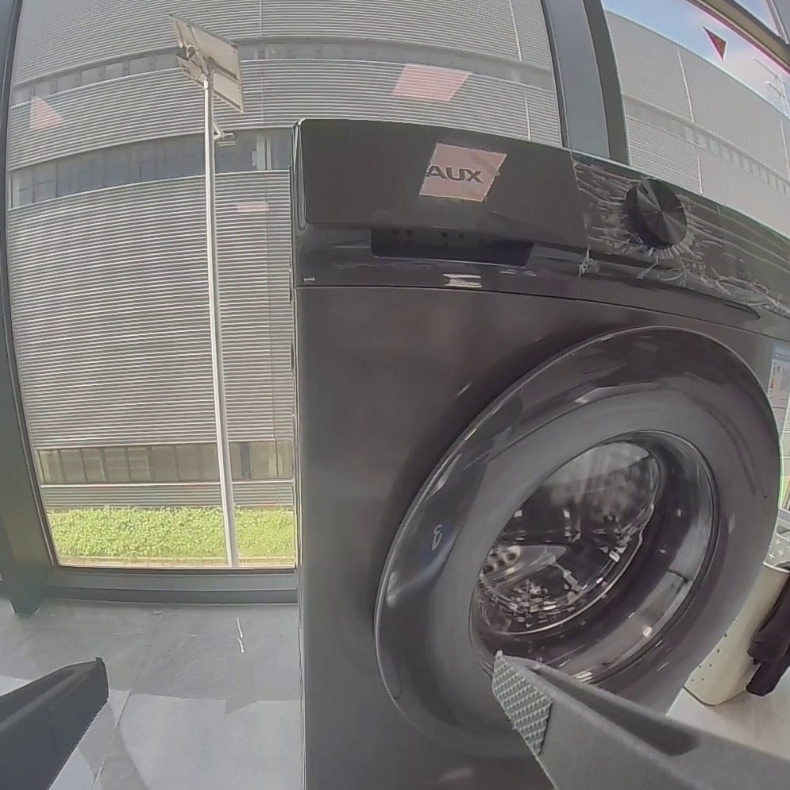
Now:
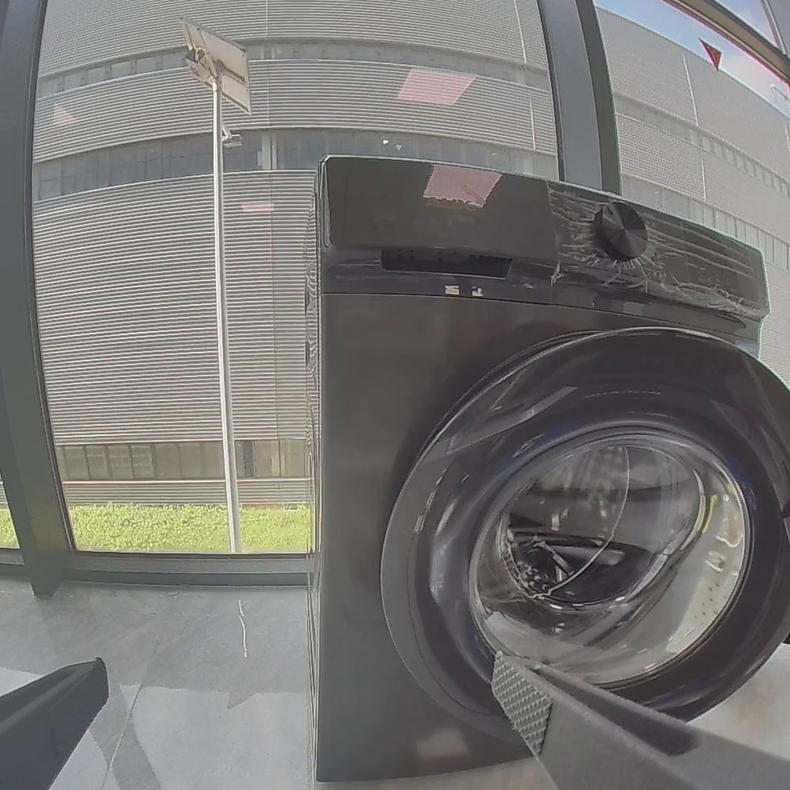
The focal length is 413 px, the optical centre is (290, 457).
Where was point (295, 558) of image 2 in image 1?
[285, 572]
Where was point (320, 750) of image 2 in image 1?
[310, 784]
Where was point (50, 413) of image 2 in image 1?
[32, 419]
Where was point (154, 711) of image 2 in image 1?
[135, 742]
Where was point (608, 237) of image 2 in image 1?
[644, 220]
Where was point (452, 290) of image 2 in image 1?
[456, 280]
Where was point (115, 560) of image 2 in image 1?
[101, 575]
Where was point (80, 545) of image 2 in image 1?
[68, 556]
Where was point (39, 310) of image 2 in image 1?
[22, 314]
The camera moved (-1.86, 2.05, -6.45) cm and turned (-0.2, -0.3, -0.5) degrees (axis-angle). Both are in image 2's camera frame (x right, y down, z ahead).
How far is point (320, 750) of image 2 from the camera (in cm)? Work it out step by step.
In image 1: (310, 784)
Lens distortion: too large to triangulate
Estimated depth ≈ 51.4 cm
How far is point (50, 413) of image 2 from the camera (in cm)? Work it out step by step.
In image 1: (32, 419)
Lens distortion: too large to triangulate
Estimated depth ≈ 102.1 cm
